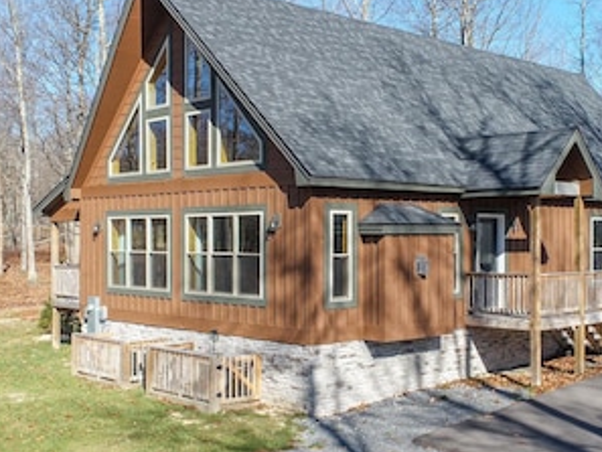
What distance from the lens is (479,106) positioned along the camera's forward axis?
18.7 metres

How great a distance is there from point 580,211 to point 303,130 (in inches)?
243

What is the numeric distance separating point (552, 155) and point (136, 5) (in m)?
9.28

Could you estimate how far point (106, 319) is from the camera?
18.2 meters

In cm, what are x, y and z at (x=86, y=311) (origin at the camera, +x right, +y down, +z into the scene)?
(-522, 208, 1825)

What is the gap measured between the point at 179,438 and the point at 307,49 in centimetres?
885

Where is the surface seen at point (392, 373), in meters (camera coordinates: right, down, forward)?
(1.78, 2.87, 14.09)

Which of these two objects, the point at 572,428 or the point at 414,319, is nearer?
the point at 572,428

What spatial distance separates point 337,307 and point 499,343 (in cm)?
495

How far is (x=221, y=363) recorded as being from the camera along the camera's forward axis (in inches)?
529

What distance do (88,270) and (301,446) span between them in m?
9.65

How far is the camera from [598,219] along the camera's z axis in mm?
18687

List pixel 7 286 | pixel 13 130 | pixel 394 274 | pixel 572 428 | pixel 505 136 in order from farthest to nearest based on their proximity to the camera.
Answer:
pixel 13 130, pixel 7 286, pixel 505 136, pixel 394 274, pixel 572 428

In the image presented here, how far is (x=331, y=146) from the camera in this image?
1338 centimetres

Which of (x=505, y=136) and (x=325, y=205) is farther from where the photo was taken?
(x=505, y=136)

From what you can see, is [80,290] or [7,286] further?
[7,286]

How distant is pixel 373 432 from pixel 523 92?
13.0 meters

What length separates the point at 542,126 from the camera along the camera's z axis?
1996cm

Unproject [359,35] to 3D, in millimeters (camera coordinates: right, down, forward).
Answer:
(1502, -4799, 18424)

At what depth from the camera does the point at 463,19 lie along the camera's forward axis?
3417 centimetres

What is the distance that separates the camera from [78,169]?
18737 millimetres

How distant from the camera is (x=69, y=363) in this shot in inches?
697

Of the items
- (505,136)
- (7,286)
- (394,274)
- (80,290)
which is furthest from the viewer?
(7,286)
